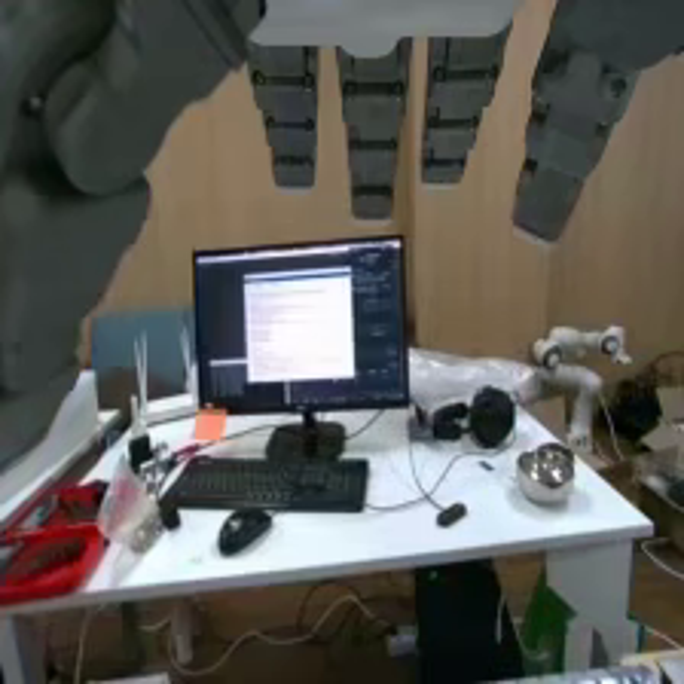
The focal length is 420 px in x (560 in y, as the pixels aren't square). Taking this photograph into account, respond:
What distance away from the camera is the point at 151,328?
2.52 metres

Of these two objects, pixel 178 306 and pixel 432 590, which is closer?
pixel 432 590

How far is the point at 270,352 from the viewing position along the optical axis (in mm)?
1075

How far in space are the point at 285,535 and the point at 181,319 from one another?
195.9 cm

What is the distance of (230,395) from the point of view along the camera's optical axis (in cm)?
108.6

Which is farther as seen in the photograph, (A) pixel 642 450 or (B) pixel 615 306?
(B) pixel 615 306

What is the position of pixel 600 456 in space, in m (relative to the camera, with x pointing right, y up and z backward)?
(1.568, -0.540, -2.570)

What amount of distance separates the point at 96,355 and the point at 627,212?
3.45 m

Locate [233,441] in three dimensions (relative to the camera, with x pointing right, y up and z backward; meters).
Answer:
(-0.311, -0.209, -1.152)

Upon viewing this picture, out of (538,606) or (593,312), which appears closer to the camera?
(538,606)

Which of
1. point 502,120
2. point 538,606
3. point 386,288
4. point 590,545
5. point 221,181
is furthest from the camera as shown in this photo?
point 221,181

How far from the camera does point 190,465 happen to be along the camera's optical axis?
3.349 feet

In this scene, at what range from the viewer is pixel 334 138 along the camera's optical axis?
2661 mm

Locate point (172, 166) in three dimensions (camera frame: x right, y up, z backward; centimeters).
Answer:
(-112.2, 84.7, -268.6)

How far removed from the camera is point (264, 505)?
86.9 cm

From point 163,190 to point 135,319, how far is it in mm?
663

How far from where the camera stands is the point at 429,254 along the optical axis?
2.55 m

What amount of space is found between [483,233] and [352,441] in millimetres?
1775

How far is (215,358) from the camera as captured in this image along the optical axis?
1086mm

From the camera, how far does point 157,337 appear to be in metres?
2.50

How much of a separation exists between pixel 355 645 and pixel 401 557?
93.9cm

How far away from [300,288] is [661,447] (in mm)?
2053

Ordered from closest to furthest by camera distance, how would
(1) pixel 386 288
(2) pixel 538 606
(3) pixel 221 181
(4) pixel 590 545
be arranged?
(4) pixel 590 545 → (1) pixel 386 288 → (2) pixel 538 606 → (3) pixel 221 181
